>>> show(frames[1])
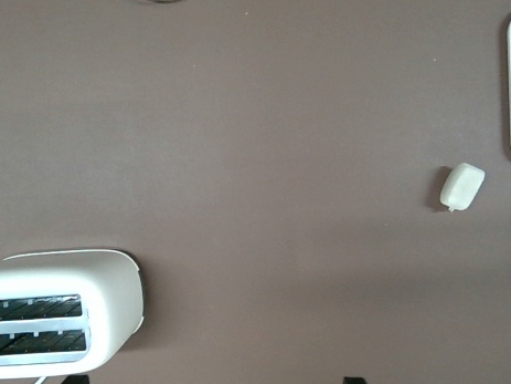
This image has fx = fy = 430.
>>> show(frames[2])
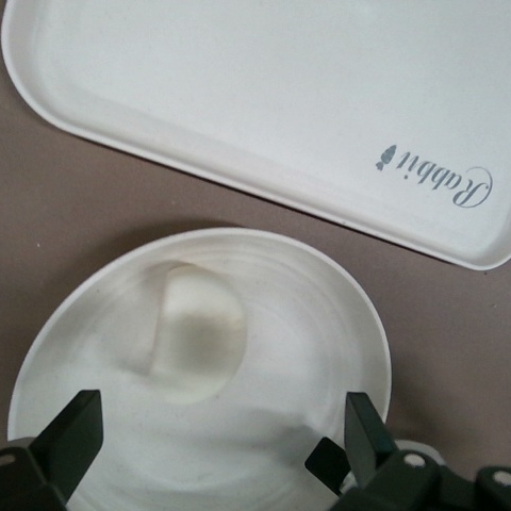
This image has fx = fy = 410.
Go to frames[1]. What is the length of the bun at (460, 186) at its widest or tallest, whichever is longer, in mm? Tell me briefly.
The length of the bun at (460, 186) is about 67 mm.
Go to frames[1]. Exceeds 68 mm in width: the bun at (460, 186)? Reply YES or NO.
NO
